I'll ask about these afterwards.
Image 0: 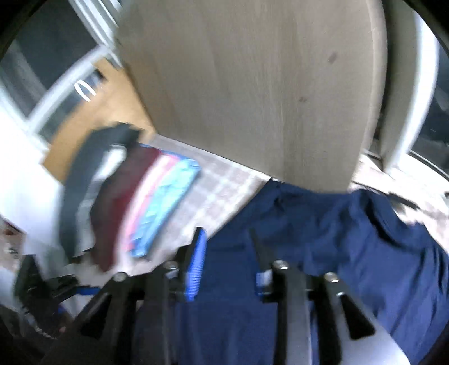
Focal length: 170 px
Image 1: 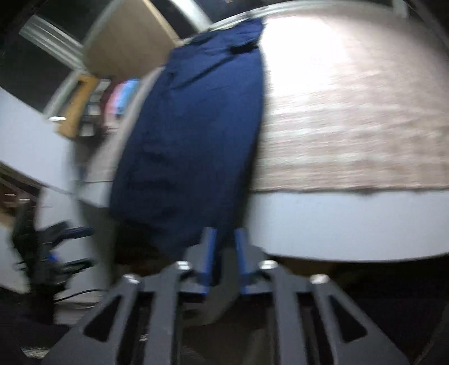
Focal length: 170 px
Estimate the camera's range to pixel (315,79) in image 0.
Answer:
It's 146 mm away.
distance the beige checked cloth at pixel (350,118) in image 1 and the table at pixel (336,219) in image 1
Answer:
Straight line: 129 mm.
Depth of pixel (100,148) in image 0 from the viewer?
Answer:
Its depth is about 241 mm.
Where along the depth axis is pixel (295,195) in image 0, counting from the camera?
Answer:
It's 255 mm away.
